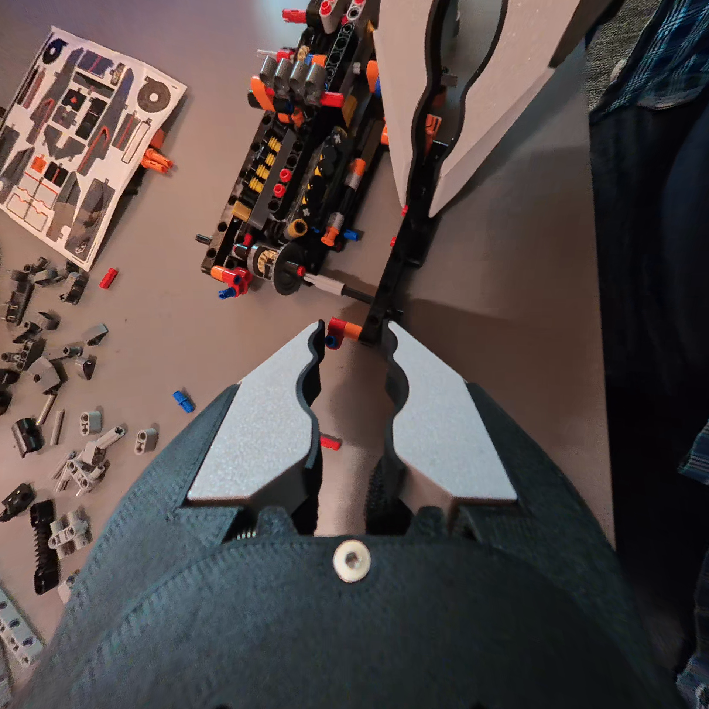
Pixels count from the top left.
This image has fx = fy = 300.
[INFO] the red pin @ [330, 443] distance from the sticker sheet @ [76, 134]: 298 mm.
[INFO] the blue pin @ [183, 401] depth estimate: 185 mm.
[INFO] sensor-to-red pin @ [330, 443] distance: 162 mm.
[INFO] the spot at pixel [475, 282] distance from lens: 158 mm.
[INFO] the beam @ [387, 291] camera range: 147 mm.
[INFO] the spot at pixel [356, 513] camera range: 160 mm.
[INFO] the red connector @ [343, 330] depth (from camera): 144 mm.
